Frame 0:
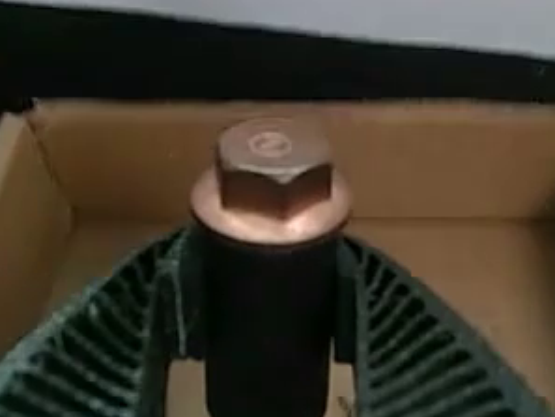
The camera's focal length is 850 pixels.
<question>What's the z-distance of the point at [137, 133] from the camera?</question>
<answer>8.5in.</answer>
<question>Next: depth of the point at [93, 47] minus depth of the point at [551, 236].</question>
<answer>2.2in.</answer>
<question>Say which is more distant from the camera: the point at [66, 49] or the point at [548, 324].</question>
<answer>The point at [66, 49].</answer>
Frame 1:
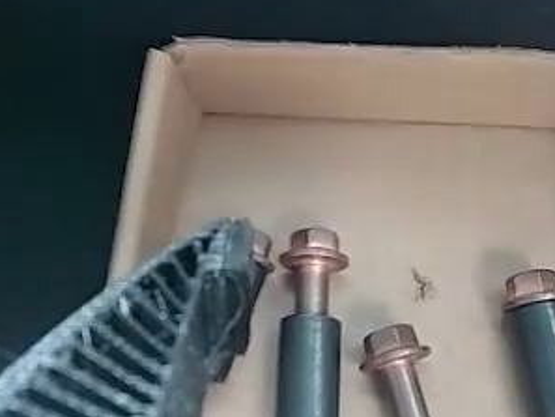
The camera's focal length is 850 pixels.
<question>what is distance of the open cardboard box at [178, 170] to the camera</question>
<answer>10.3in.</answer>
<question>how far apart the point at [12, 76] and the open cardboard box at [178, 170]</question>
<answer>3.1in.</answer>
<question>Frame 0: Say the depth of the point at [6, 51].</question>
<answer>11.4in.</answer>
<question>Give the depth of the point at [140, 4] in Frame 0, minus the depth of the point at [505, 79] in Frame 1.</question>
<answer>1.7in.</answer>
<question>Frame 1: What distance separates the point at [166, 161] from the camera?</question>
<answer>9.8in.</answer>
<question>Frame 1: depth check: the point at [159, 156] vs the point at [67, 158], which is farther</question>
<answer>The point at [67, 158].</answer>
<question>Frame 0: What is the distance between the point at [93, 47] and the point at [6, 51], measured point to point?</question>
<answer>1.2in.</answer>
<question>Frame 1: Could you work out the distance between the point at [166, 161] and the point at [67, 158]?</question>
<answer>2.0in.</answer>
